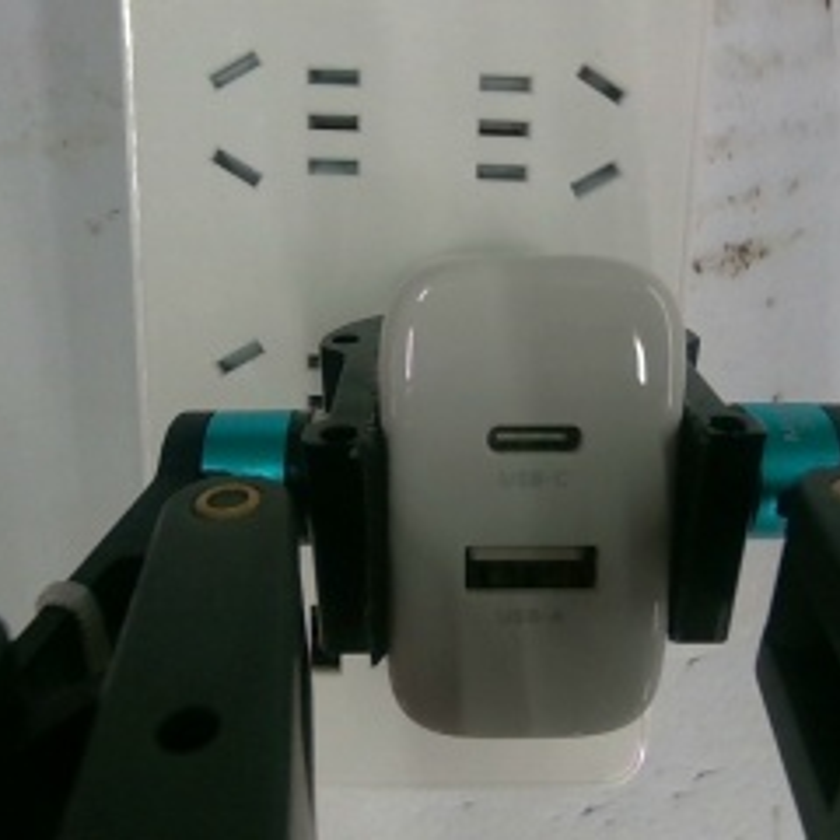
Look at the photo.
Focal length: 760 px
If you trim the photo inward from its left edge, which gets cut off first, the white charger or the power strip?
a) the white charger
b) the power strip
Answer: b)
If the image is covered over from the bottom upward, is the power strip hidden before the white charger?
a) yes
b) no
Answer: b)
Would a person facing the camera see the white charger to the right of the power strip?
a) yes
b) no
Answer: b)
A curtain is lowered over the photo from its top edge. Which of the power strip or the white charger gets covered first?
a) the white charger
b) the power strip
Answer: b)
